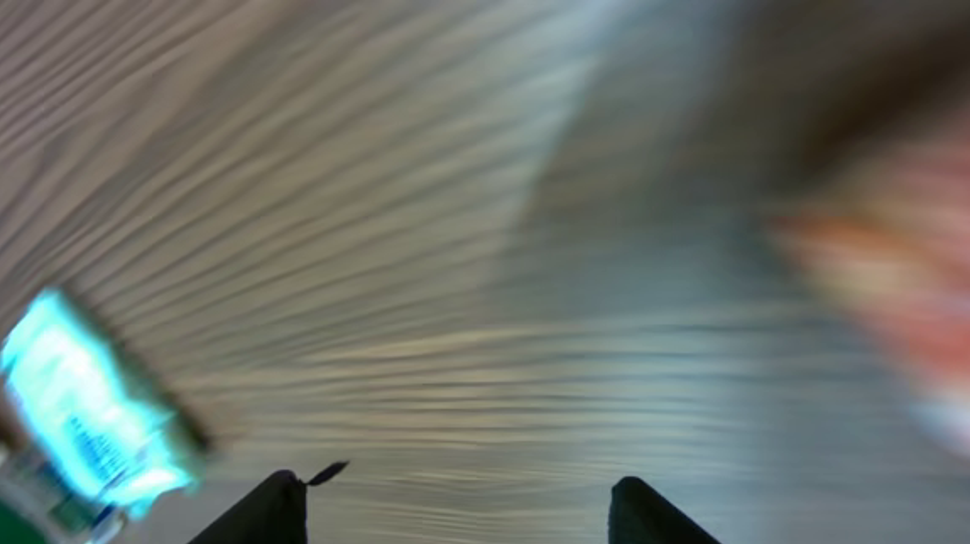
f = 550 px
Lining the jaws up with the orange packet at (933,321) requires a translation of 4.1 inches to the right and 0.6 inches up.
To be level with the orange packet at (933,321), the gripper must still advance 1.5 inches.
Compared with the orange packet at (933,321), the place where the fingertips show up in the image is lower.
